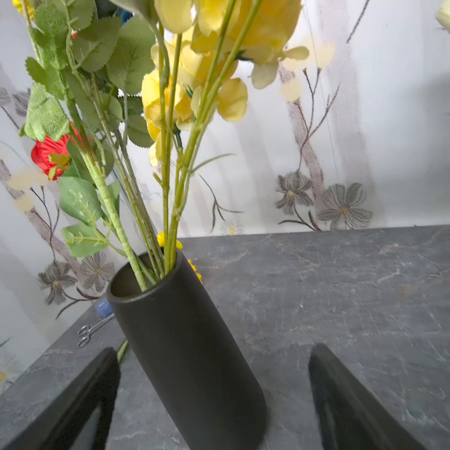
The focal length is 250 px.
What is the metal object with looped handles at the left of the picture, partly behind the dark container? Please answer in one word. Scissors
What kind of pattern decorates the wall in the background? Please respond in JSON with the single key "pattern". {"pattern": "floral"}
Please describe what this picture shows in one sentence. A dark vase holding yellow and red flowers with green leaves stands on a grey, marble-like surface in front of a patterned wall, with two dark gripper fingers visible at the lower edge.
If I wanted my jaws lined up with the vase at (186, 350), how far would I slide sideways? 0.020 m to the left
